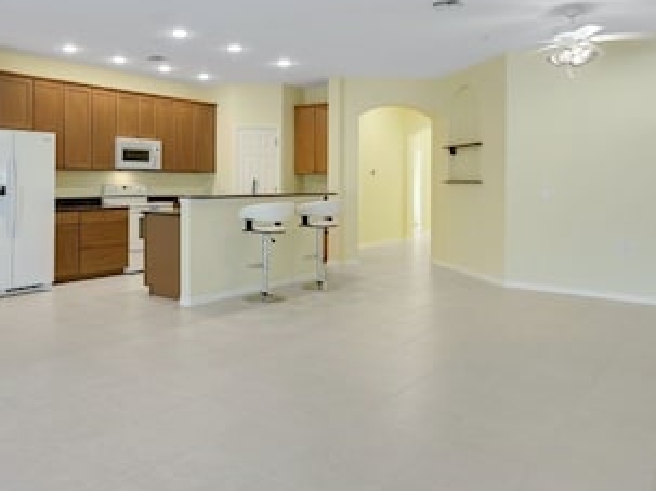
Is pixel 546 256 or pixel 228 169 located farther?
pixel 228 169

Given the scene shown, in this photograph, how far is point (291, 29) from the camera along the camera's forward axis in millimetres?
5540

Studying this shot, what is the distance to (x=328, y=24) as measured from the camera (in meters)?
5.43

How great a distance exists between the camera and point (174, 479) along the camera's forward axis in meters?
2.41

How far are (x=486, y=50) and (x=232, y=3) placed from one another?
3.35m

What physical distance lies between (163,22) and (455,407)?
4.05 m

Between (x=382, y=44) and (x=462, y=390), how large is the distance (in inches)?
161

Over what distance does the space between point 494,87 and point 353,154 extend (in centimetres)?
217

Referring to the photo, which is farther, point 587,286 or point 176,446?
point 587,286

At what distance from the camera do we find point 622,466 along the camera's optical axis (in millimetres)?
2881

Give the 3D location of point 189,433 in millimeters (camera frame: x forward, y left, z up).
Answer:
(2830, 700, -907)

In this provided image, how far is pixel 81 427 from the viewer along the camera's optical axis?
9.19 feet

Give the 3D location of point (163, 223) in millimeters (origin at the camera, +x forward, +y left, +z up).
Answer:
(5815, 1760, 235)

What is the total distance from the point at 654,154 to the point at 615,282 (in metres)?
1.35

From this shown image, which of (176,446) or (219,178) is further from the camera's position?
(219,178)

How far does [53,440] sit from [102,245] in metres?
4.67

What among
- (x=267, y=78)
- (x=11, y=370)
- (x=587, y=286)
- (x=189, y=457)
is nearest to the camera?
(x=189, y=457)

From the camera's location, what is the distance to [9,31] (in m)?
5.13

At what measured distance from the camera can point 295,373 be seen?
379 centimetres

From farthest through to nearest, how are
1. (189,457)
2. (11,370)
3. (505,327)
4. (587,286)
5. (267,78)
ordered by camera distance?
(267,78) → (587,286) → (505,327) → (11,370) → (189,457)

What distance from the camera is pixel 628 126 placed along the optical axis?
6335 mm

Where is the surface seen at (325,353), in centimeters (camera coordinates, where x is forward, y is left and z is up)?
(424, 6, -75)

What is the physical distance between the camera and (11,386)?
326 cm
